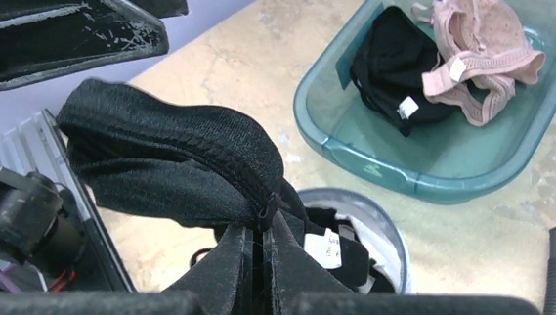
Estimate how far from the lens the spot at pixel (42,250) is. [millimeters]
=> approx. 456 millimeters
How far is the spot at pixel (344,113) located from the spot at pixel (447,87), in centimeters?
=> approx. 13.0 centimeters
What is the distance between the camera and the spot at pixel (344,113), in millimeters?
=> approx. 563 millimeters
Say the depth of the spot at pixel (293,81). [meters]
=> approx. 0.625 meters
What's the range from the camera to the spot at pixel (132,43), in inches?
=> approx. 6.7 inches
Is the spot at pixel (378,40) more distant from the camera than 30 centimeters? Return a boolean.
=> true
